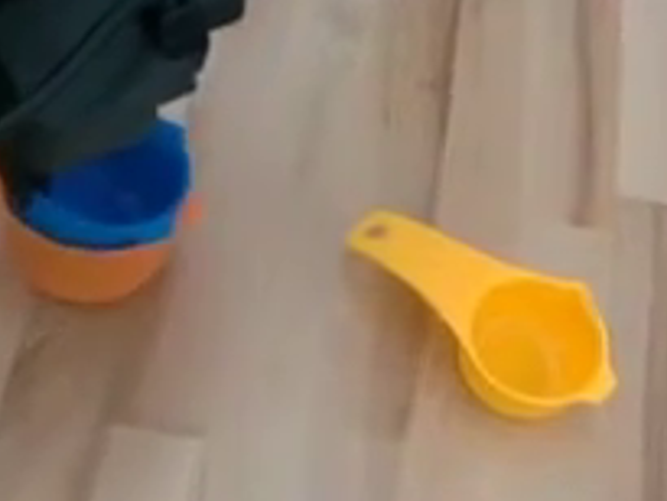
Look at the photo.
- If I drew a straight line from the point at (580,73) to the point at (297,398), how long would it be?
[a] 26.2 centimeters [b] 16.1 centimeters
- a
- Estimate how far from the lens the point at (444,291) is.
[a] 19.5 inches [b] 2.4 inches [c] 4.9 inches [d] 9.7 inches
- a
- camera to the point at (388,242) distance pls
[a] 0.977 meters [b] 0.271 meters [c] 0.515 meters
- c
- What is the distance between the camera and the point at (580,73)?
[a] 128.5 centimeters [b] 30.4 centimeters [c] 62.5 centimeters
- c
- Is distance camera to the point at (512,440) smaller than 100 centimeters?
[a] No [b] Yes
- b
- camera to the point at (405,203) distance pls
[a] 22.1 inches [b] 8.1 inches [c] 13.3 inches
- a
